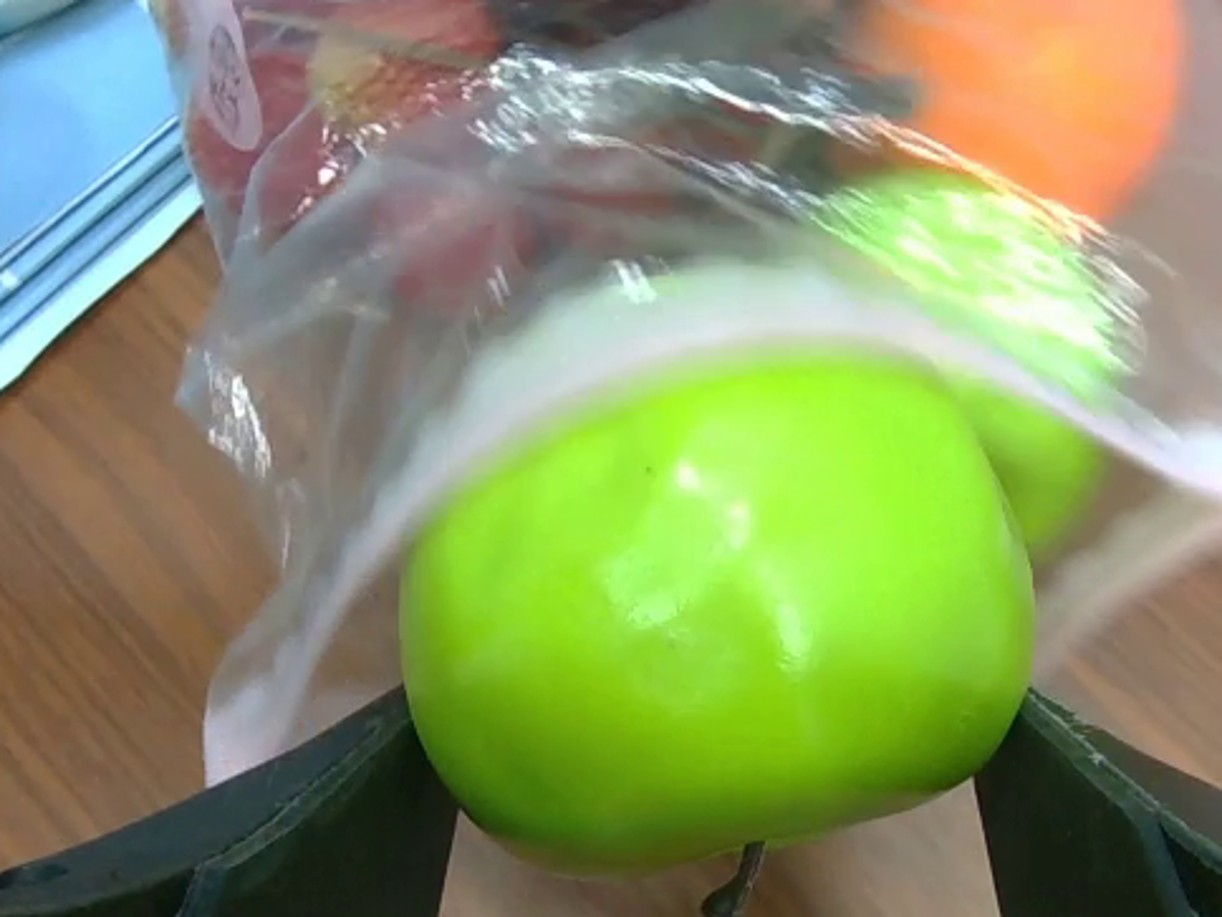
The actual length of the green apple is close to seventy-six millimetres.
The real width of the green apple is roughly fifty-two millimetres.
The bag lies at roughly one hundred forty-eight millimetres from the camera.
The direct distance between the bag at (382, 306) and the green apple at (710, 610) works out to eighty millimetres.
